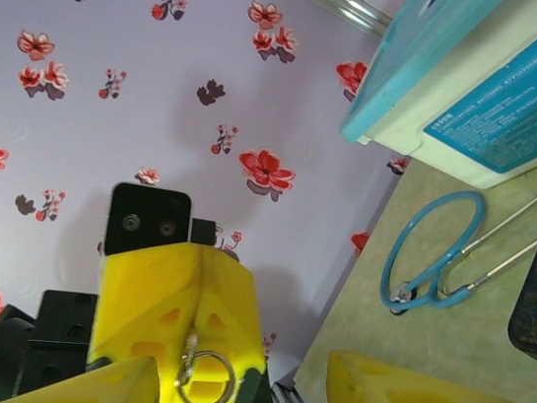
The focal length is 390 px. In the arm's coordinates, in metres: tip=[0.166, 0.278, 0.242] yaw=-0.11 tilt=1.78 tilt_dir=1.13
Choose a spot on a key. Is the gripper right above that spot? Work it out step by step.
Key: at (189, 347)
Going straight down, the gripper lands at: (242, 371)
Offset right in the image ≈ -0.005 m
Offset up in the image ≈ 0.009 m
Image right, in the arm's axes = (cos(yaw), sin(yaw)) = (cos(-0.11), sin(-0.11)) = (0.994, -0.110)
Image up, in the arm's axes = (-sin(yaw), cos(yaw)) = (0.110, 0.994)
Move = offset right × image right + offset up × image up = -0.005 × (0.994, -0.110) + 0.009 × (0.110, 0.994) = (-0.004, 0.009) m
Target = tip + move = (0.166, 0.278) + (-0.004, 0.009) = (0.162, 0.287) m
Length of the move = √((-0.004)² + 0.009²) = 0.010 m
Lined up (within 0.02 m)? 0.010 < 0.02, so yes
